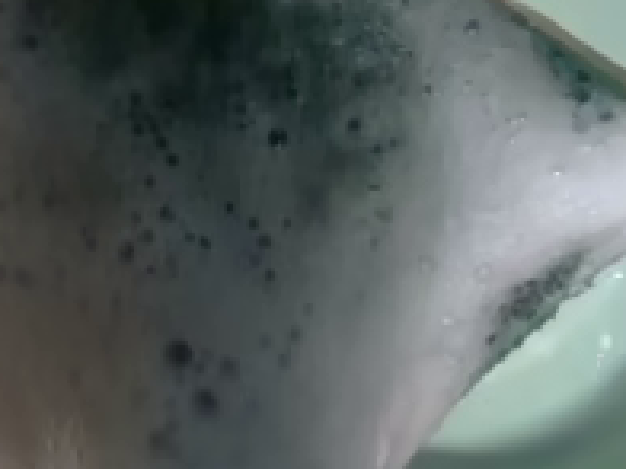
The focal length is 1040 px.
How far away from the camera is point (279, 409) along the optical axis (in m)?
0.08

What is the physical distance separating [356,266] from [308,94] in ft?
0.05

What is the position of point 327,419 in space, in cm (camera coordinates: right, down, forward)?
(0.1, 1.5, 8.5)

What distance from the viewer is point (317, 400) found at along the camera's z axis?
8.5 centimetres

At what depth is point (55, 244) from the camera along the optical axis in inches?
3.29

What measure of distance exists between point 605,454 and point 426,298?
22.4 cm

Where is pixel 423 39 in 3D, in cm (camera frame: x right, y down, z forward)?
(0.9, -1.6, 8.5)

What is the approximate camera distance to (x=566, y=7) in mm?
278

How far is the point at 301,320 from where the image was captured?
0.276 ft

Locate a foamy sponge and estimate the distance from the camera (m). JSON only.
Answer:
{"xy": [253, 164], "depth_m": 0.082}

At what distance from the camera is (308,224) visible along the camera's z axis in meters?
0.08

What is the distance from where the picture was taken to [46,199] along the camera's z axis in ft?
0.27

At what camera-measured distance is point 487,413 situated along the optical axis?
0.920 feet
